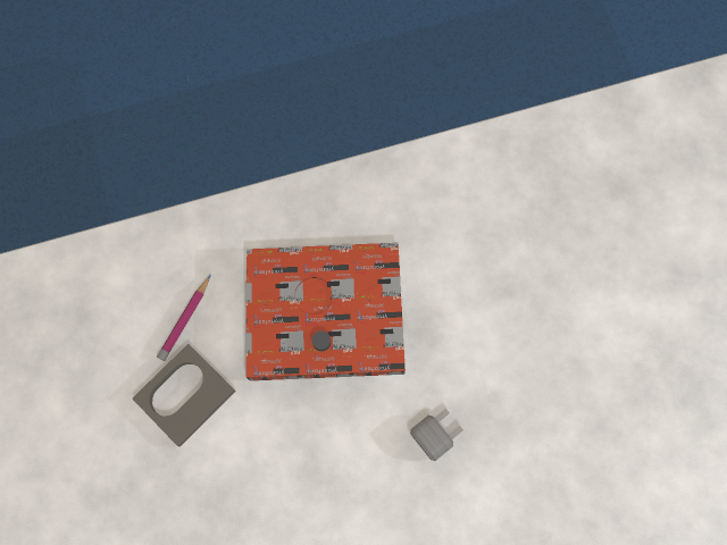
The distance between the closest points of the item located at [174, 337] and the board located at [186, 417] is 7mm.
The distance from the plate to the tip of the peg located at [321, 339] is 12mm.
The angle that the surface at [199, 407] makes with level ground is 0°.
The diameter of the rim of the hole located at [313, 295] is 41mm.
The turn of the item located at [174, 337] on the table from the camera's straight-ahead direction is 32°.
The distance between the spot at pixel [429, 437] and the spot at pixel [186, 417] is 251mm.
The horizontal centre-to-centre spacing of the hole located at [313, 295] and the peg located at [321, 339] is 51mm.
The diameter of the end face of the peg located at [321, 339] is 19mm.
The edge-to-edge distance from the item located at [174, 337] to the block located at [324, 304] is 42mm.
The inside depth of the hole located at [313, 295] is 4mm.
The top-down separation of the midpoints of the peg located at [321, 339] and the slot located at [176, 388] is 159mm.
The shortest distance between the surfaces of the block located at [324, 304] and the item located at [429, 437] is 50mm.
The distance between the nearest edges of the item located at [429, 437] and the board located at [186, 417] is 188mm.
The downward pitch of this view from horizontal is 74°.
